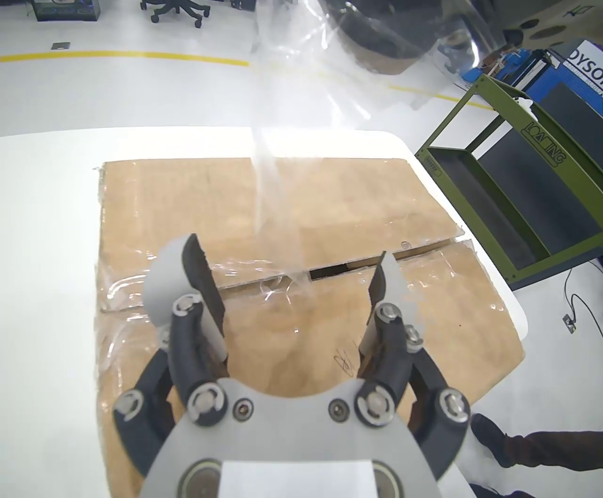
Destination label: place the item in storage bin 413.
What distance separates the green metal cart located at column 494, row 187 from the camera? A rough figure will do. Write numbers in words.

ninety-seven centimetres

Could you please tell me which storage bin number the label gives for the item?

The label says the item should go in storage bin 413.

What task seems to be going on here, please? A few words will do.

Handling a taped cardboard box

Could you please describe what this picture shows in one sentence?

A two-fingered gripper is held over a taped cardboard box on a white table, with clear plastic hanging in front of the camera and a workshop floor in the background.

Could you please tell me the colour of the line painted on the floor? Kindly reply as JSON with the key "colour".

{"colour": "yellow"}

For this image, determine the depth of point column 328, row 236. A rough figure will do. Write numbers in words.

nineteen centimetres

